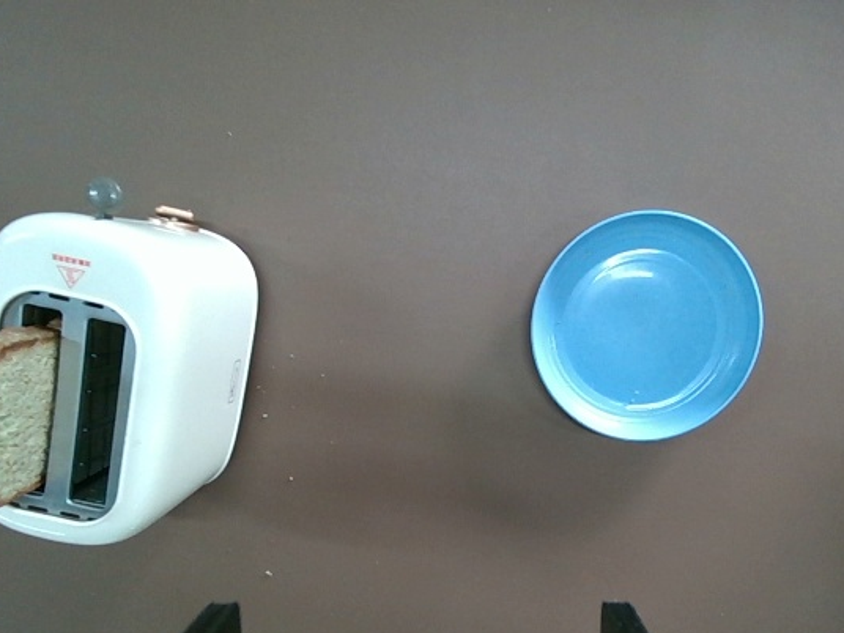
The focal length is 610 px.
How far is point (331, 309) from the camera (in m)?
0.55
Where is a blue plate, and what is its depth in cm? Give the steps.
Location: (647, 323)
Opposite edges: (533, 325), (762, 325)
Apparent span = 762 - 533 = 229 px
True span ≈ 19.6 cm
Distance = focal length · true span / apparent span = 610 · 19.6 / 229 = 52.2 cm
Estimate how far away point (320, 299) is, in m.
0.55
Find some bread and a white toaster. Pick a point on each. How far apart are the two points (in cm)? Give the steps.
Bread: pixel (3, 378), depth ≈ 35.7 cm
White toaster: pixel (153, 298), depth ≈ 38.4 cm
Difference in the image plane ≈ 9.1 cm
Depth difference = 38.4 - 35.7 = 2.7 cm
Total distance = √(difference in the image plane² + depth difference²) = √(9.1² + 2.7²) = 9.5 cm
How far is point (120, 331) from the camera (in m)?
0.41
